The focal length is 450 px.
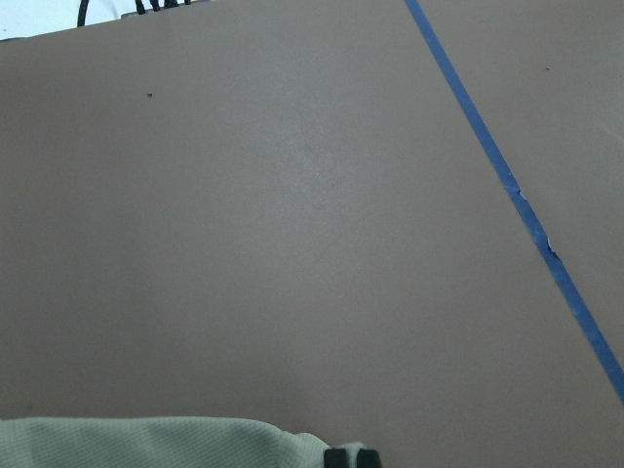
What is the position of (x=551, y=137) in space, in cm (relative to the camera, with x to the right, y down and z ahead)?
(16.9, -6.7, 31.9)

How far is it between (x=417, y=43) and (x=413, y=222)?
15.4 cm

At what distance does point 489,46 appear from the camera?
13.84 inches

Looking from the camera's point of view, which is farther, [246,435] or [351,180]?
[351,180]

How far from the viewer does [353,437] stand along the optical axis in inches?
9.26

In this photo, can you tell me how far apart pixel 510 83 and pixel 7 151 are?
0.35 metres

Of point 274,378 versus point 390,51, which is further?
point 390,51

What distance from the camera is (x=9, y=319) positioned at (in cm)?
25.0

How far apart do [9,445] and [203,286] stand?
12.1 centimetres

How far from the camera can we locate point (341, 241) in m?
0.28

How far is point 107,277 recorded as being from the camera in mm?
263

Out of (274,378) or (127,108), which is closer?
(274,378)

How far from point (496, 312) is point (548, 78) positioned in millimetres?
193

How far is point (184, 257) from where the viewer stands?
270 mm

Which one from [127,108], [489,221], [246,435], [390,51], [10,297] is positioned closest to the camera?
[246,435]

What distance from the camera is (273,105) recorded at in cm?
31.9

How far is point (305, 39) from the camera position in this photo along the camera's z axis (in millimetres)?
345

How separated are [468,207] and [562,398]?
0.12 metres

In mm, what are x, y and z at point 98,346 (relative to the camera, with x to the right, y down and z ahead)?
(-118, 63, 247)

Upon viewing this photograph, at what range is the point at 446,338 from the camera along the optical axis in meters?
0.26

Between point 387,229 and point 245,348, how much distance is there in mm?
113

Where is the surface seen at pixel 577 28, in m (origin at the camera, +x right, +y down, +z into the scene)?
(0.214, -0.165, 0.364)

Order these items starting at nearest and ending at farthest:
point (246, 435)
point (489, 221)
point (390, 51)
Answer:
point (246, 435)
point (489, 221)
point (390, 51)
